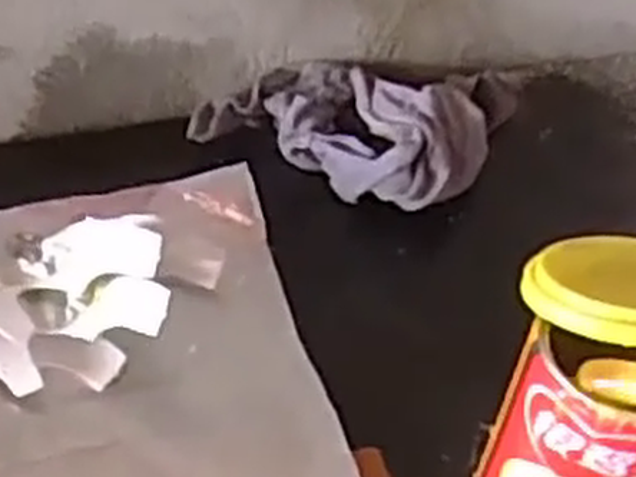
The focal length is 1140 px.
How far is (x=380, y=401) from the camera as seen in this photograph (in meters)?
0.500

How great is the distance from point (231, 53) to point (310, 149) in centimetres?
6.8

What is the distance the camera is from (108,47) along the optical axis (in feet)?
1.911

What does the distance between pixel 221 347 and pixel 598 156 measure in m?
0.240

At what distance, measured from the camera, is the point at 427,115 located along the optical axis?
565mm

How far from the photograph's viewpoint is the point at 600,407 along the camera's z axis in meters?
0.364

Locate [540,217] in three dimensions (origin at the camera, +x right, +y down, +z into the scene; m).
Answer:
(0.112, -0.010, 0.598)

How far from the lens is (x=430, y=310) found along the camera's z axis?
0.541m

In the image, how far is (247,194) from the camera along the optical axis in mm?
567

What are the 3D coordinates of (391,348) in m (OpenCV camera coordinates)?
(0.033, 0.051, 0.522)

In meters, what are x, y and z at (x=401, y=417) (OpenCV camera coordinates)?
(0.036, 0.078, 0.496)

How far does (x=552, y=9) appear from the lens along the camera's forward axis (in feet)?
2.136

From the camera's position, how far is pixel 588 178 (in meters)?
0.618

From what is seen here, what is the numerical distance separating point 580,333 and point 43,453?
228mm

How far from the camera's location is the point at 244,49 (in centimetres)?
60.8
